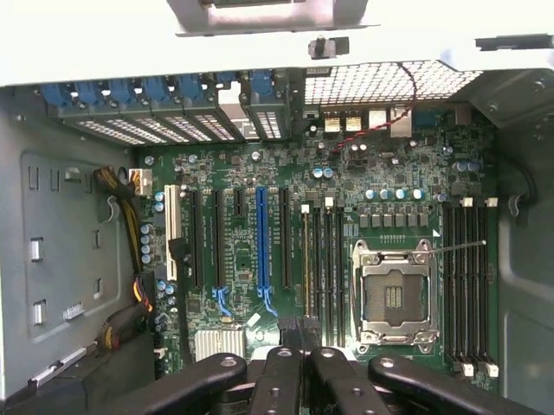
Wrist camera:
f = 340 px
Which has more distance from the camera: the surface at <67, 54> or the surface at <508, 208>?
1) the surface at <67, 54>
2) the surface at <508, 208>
2
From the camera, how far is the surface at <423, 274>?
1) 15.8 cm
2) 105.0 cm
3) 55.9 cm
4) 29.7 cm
4
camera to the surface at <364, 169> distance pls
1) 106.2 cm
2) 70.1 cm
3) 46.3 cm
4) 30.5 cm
4
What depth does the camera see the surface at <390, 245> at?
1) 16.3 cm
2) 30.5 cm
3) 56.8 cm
2
